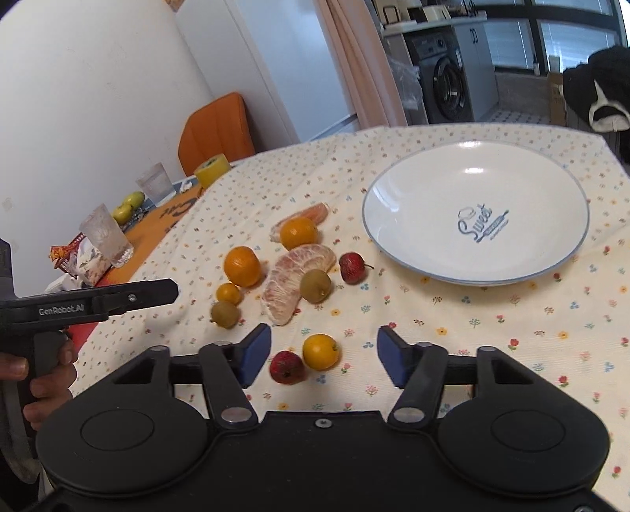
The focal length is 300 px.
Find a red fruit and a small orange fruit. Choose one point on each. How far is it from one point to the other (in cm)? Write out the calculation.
Red fruit: pixel (287, 368), depth ≈ 19.2 cm
Small orange fruit: pixel (228, 292), depth ≈ 27.8 cm
Difference across the image ≈ 8.1 cm
Depth difference = 27.8 - 19.2 = 8.6 cm
Distance = √(difference across the image² + depth difference²) = √(8.1² + 8.6²) = 11.8 cm
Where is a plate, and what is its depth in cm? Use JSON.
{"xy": [475, 214], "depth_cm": 24.8}
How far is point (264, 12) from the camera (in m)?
0.75
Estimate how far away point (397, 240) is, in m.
0.24
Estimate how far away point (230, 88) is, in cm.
105.6
